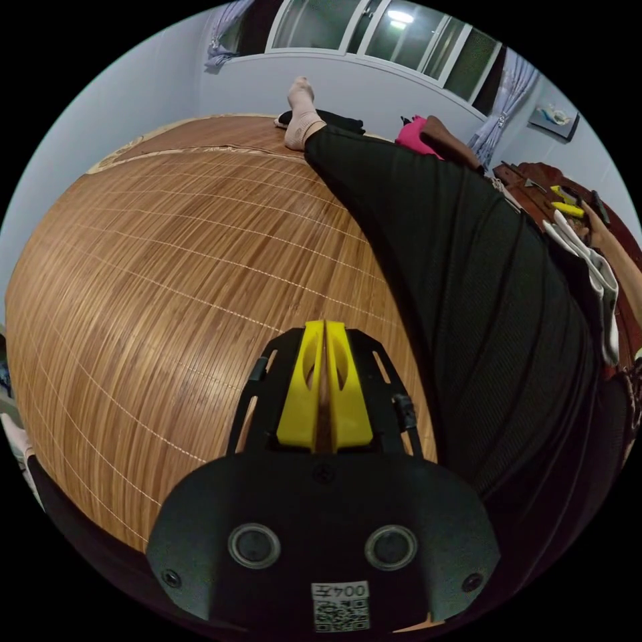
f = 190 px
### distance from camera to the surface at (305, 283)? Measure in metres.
Approx. 0.265m.

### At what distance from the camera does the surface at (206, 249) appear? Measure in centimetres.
Approx. 24.8cm.

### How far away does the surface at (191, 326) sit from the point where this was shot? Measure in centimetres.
Approx. 20.1cm.

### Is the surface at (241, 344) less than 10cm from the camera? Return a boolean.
False

